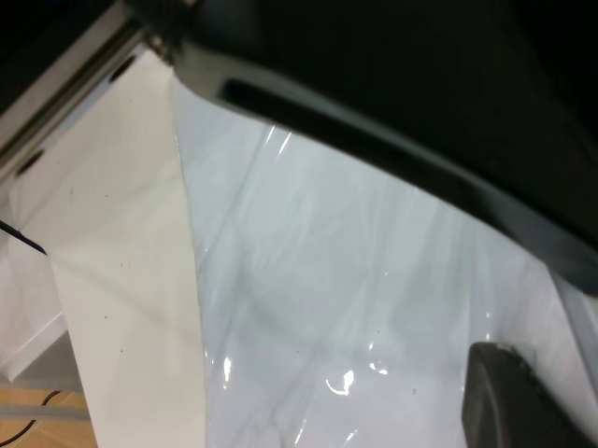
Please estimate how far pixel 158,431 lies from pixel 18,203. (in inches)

9.2

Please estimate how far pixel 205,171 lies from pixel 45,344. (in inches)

27.0

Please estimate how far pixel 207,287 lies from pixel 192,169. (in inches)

3.0

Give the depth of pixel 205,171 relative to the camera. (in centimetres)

33.2

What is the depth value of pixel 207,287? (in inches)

12.1

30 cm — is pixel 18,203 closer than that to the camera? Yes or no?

no

